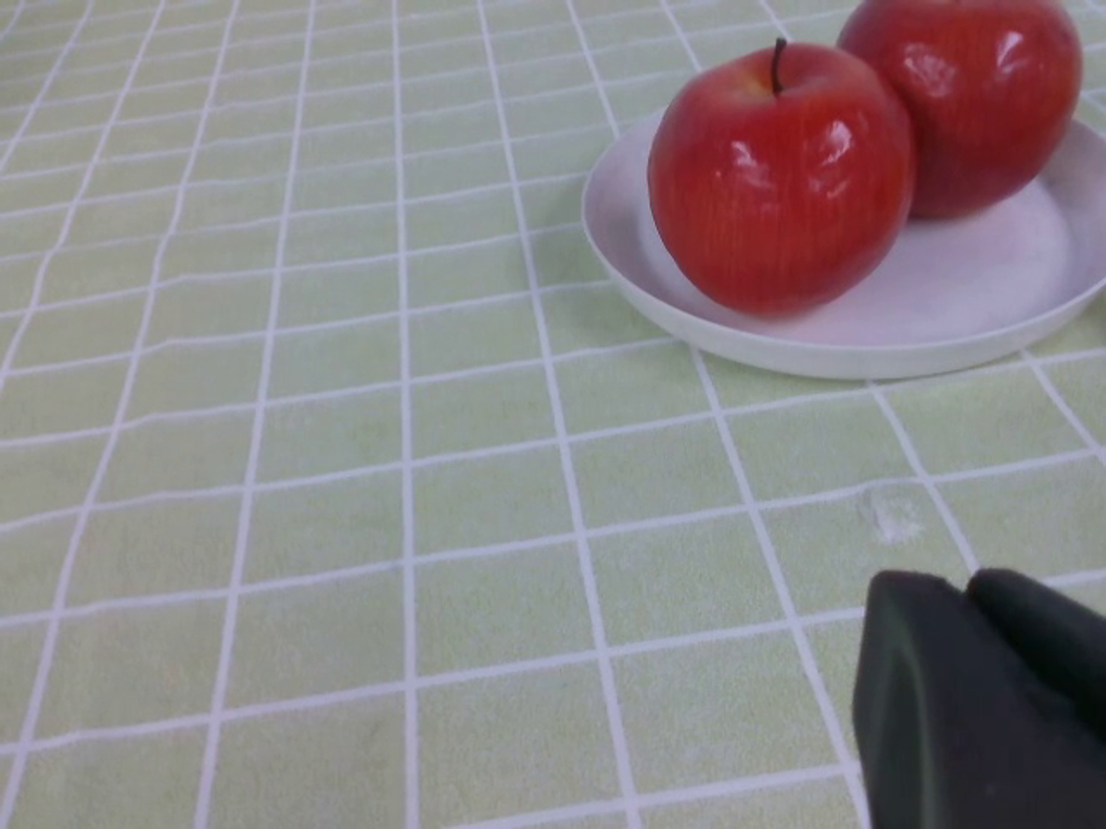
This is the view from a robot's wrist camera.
Width-wise, the apple located at (781, 154) comes in at 0.080 metres.
In the depth comparison of the white plate located at (965, 292) and the apple located at (781, 154), the closer one is the apple.
